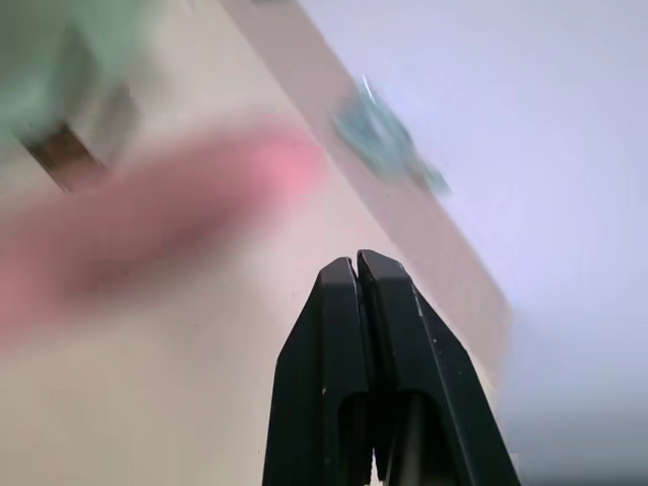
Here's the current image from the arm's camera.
Depth reading at point column 297, row 360 (millimetres)?
Answer: 64
Find the distance between point column 439, row 336 and the camera. [millimetres]
Answer: 67
I'd like the distance from the camera to point column 457, row 343. [millimetres]
Answer: 67
I need to know if point column 421, row 327 is closer than 100 mm to the camera.
Answer: yes
Estimate depth: point column 289, row 356. [millimetres]
Answer: 64
What is the true 3D distance from point column 457, row 343 to point column 289, row 356 (millimetres)?
Answer: 28
Find the distance between point column 392, row 329 and the camera. [millimetres]
Answer: 65
